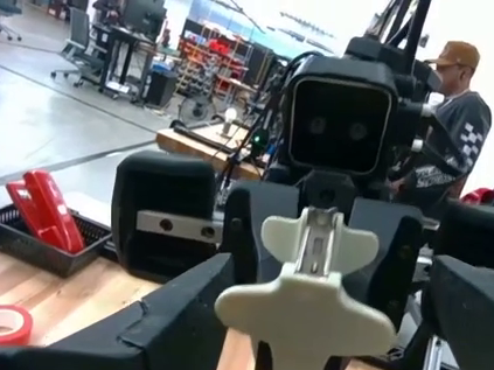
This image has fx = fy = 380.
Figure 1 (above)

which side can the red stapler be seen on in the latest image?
left
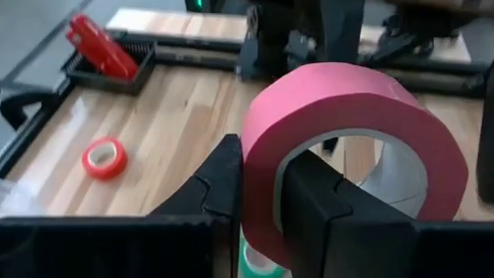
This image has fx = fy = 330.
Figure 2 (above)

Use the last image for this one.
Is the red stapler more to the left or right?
left
